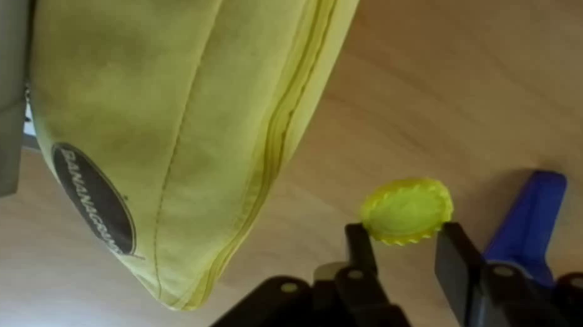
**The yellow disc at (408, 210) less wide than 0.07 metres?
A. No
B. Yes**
B

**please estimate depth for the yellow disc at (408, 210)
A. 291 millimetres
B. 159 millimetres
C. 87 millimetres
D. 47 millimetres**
B

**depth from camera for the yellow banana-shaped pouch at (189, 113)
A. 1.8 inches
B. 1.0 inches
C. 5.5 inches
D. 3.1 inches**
C

